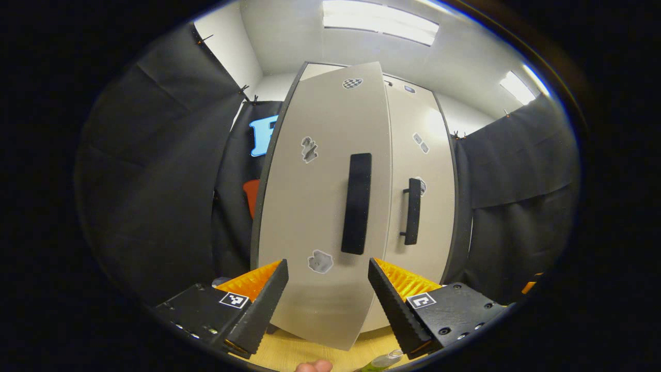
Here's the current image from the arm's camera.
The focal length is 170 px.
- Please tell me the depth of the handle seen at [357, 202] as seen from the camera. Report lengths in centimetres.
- I'd say 24.5 cm.
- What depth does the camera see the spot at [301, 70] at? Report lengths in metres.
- That's 0.438 m.
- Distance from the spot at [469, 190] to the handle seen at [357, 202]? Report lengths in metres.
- They're about 1.324 m apart.
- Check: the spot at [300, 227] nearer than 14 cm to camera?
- No
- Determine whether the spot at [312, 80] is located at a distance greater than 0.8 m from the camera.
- No
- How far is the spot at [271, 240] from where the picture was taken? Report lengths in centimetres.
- Approximately 31.5 cm.
